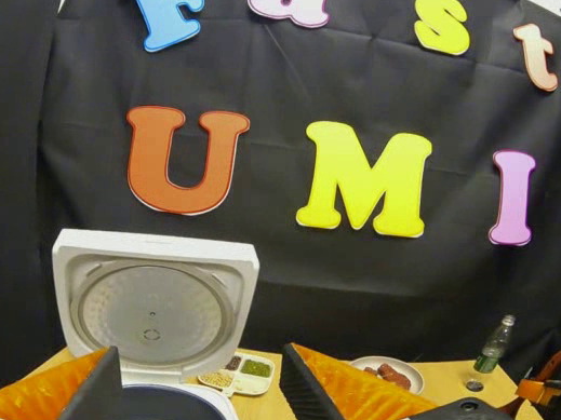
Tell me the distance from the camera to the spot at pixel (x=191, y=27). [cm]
Maybe 84.1 cm.
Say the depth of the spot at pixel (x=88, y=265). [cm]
Maybe 33.9 cm.
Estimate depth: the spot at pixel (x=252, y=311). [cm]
91.4 cm or so.
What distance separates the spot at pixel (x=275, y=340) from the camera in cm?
Around 92.5 cm.
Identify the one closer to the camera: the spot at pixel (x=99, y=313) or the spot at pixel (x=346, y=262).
That's the spot at pixel (x=99, y=313).
